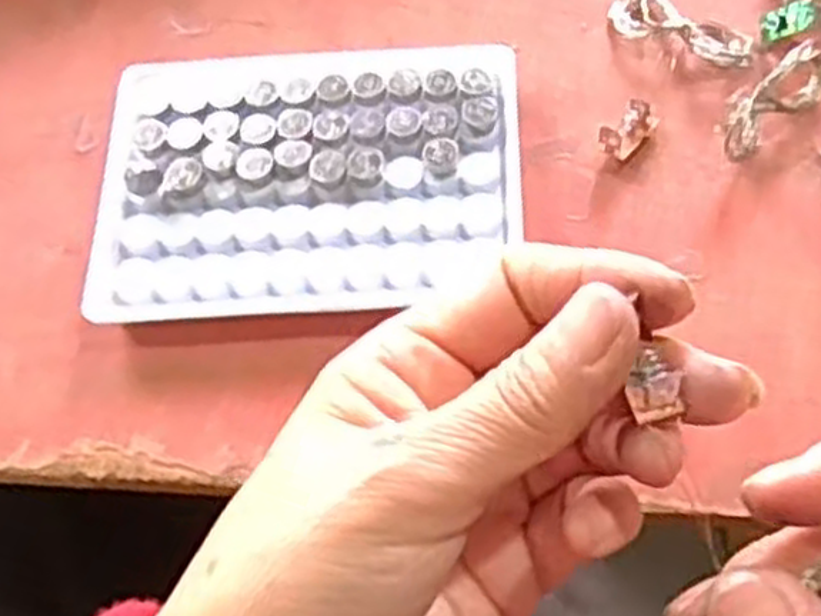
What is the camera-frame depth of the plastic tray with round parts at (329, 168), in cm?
32.2
